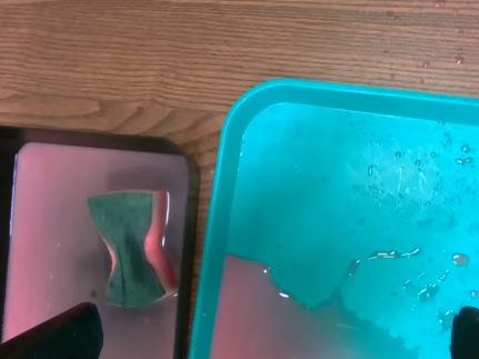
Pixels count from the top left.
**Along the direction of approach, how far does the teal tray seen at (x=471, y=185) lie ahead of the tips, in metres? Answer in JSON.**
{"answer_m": 0.17}

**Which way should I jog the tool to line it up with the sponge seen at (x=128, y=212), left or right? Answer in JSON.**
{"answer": "left"}

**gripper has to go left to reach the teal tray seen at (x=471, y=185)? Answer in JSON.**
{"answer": false}

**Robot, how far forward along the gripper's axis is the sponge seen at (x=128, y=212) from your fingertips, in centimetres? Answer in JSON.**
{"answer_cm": 17}

